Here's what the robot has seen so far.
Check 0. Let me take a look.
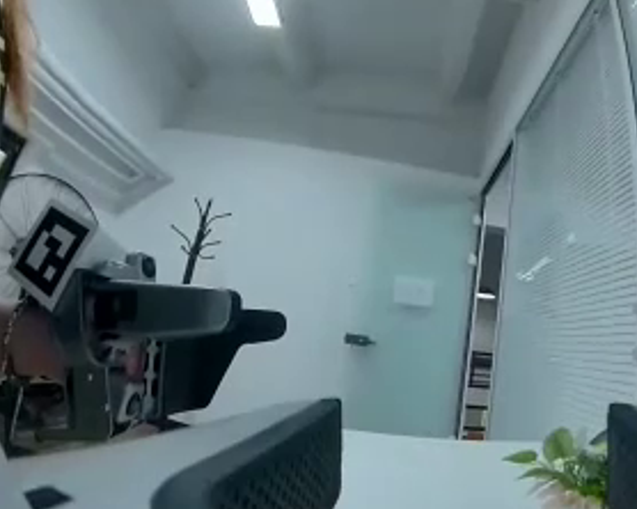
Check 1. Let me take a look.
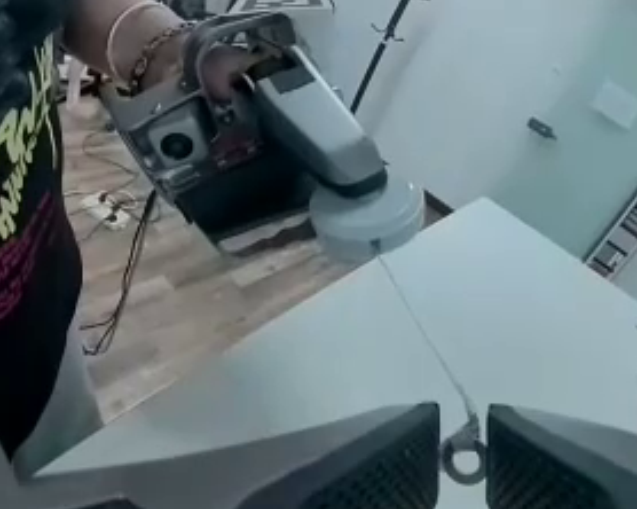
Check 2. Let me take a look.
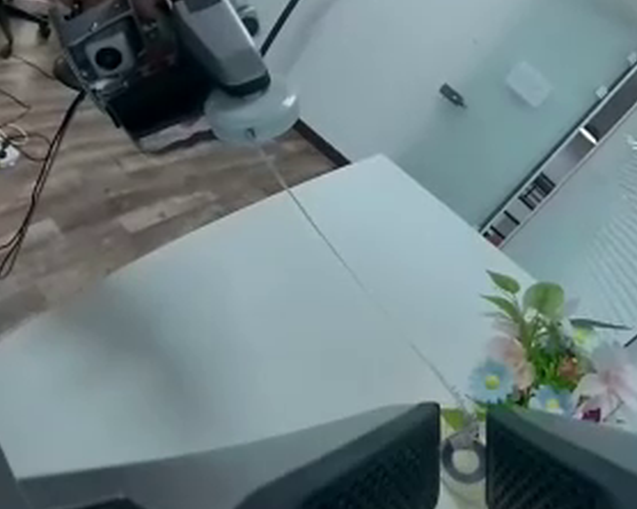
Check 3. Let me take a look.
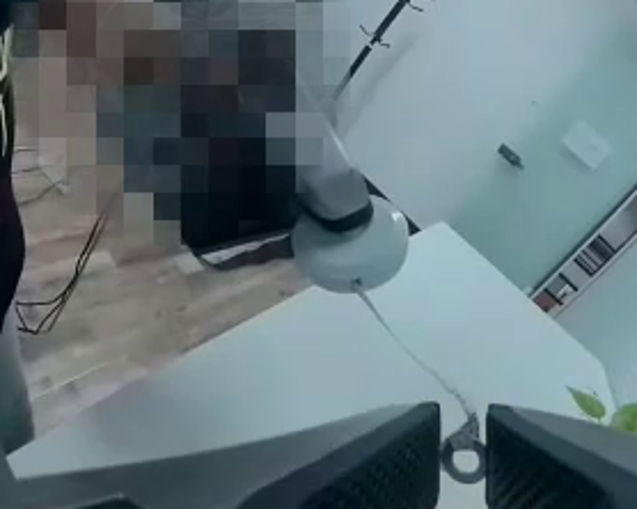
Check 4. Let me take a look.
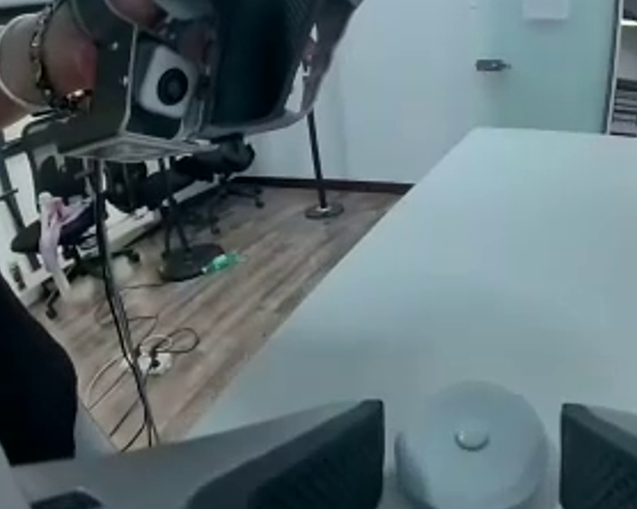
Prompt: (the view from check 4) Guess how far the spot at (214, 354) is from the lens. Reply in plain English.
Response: Looks like 4.9 feet.

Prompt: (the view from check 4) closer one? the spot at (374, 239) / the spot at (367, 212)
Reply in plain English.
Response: It looks like the spot at (374, 239) is nearer.

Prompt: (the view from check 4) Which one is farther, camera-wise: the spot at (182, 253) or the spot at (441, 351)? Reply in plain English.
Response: It would be the spot at (182, 253).

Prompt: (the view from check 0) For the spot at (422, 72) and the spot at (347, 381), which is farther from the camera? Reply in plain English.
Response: My answer is the spot at (422, 72).

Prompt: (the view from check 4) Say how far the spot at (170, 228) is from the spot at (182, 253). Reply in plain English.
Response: It's about 1.3 feet.

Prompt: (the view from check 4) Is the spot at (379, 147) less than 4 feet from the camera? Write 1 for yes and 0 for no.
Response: 0

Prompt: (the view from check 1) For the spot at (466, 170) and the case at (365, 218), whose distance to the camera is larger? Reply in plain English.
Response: My answer is the spot at (466, 170).

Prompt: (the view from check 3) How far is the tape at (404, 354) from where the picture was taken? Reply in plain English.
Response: 1.3 feet.

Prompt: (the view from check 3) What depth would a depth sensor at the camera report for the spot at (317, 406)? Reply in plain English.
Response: It's about 1.0 feet away.

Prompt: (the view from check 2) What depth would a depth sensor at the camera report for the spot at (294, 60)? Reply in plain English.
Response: 8.2 feet, roughly.

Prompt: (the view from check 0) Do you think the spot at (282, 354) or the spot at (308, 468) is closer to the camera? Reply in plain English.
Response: It looks like the spot at (308, 468) is nearer.

